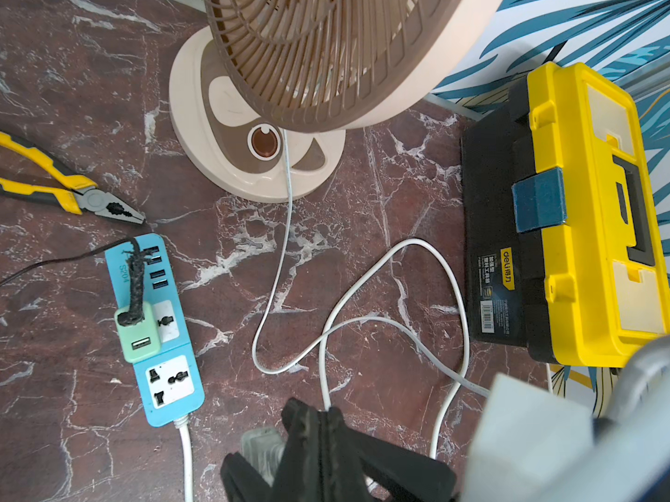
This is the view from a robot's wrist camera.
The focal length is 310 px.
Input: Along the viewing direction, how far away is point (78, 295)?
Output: 27.8 cm.
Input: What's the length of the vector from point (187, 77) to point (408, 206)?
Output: 33.4 cm.
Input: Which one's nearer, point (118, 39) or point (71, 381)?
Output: Point (71, 381).
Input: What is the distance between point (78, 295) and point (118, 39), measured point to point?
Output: 26.3 cm.
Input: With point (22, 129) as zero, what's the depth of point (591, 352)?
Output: 7.4 cm.
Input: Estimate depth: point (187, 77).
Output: 33.2 cm.
